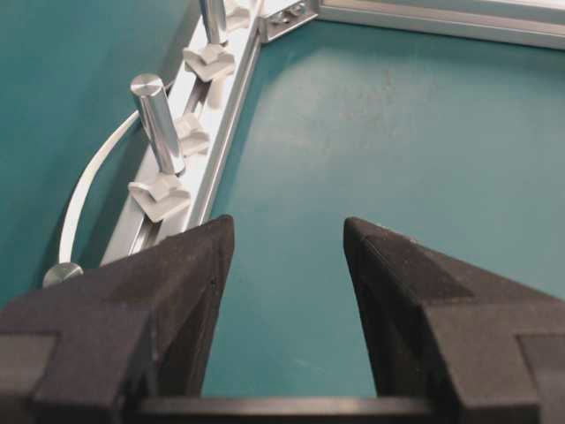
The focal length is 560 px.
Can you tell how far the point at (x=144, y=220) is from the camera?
231 mm
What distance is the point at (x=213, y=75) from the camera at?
270 mm
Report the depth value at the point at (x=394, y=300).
97 mm
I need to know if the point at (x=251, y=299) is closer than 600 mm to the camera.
yes
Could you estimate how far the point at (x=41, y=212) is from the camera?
269 mm
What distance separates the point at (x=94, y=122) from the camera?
297 mm
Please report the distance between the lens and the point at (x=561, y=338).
70 mm
